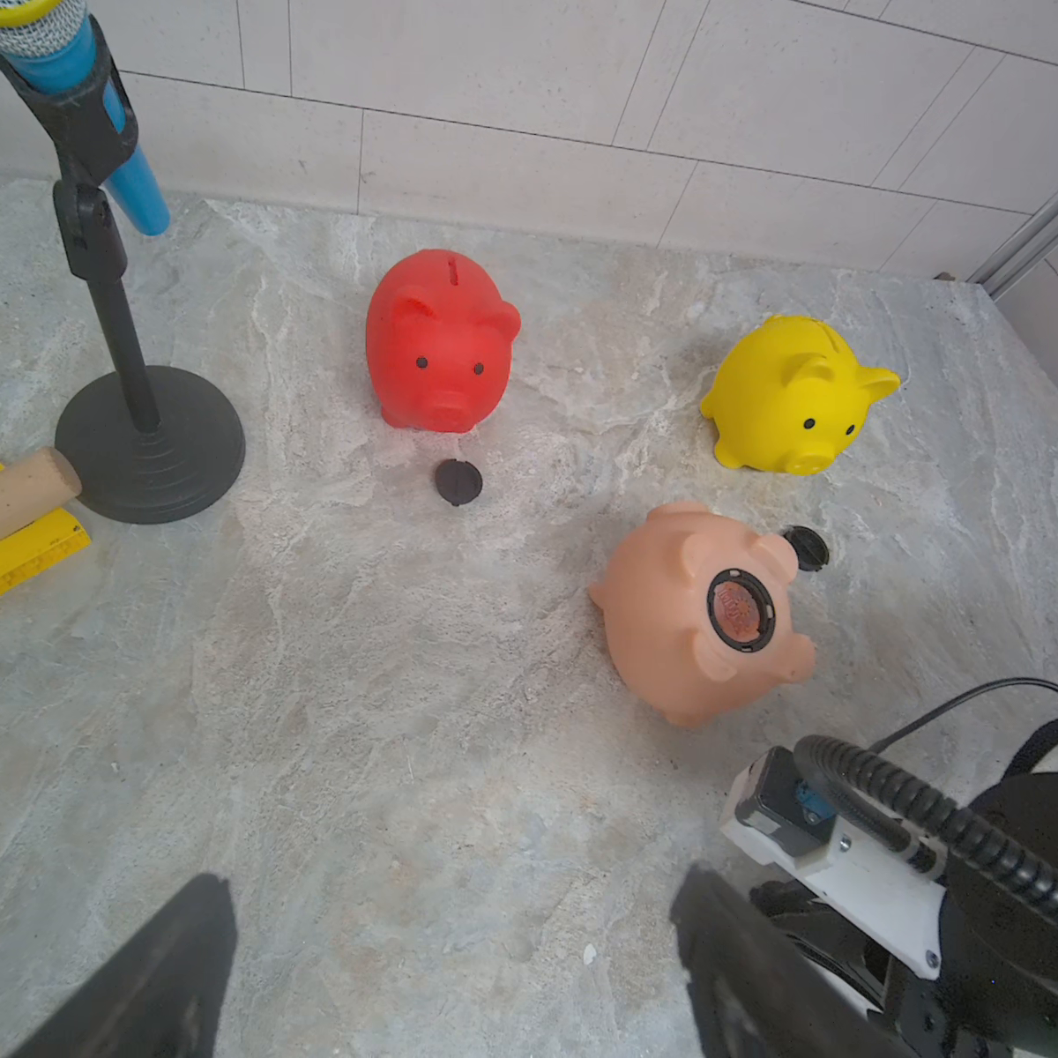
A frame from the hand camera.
If a laser pointer held at the yellow pig near (793, 394) put its dot on the red pig near (441, 317), in which direction across the image was it shining, left or right? left
To keep the red pig near (441, 317) from colliding with the yellow pig near (793, 394), which sideways direction in the image should it not be moved, left or right? right
If the camera had to face away from the black stand near (146, 431), which way would it rotate, right or left? right
